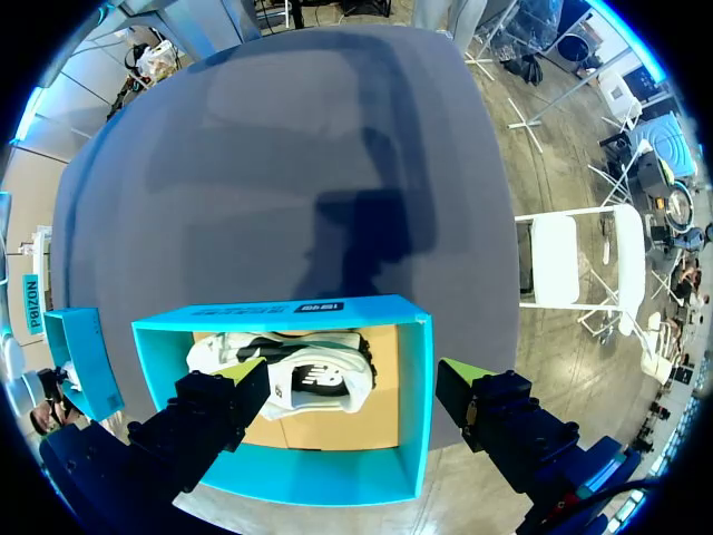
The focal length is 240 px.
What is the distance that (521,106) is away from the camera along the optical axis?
1106 millimetres

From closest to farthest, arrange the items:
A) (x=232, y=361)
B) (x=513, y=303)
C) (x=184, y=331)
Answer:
1. (x=232, y=361)
2. (x=184, y=331)
3. (x=513, y=303)

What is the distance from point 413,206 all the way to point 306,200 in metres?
0.164

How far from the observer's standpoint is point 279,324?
0.210 meters

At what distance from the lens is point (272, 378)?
9.58 inches

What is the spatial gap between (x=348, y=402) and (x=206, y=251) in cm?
32.2

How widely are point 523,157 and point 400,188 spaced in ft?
4.774

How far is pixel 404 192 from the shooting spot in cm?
34.5

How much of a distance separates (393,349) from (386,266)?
128mm

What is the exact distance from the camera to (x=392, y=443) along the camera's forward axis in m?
0.352

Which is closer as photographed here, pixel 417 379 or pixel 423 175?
pixel 417 379

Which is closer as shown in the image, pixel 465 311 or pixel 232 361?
pixel 232 361

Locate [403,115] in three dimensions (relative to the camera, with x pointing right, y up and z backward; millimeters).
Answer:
(87, 277, -341)

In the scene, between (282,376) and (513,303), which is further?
(513,303)

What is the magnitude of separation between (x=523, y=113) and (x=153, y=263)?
2.182 meters

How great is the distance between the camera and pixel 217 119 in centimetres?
33.3

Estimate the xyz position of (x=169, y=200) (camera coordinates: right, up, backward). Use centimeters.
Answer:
(-35.9, 14.2, -33.7)

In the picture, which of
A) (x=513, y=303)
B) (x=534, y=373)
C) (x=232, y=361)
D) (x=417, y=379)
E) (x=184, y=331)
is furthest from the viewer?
(x=534, y=373)

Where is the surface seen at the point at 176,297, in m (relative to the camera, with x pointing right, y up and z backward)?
(-0.328, -0.044, -0.343)

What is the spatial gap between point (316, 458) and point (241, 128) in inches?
24.38

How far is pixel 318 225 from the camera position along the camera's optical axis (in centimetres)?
34.4

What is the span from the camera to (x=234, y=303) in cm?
34.4

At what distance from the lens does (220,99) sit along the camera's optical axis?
331mm
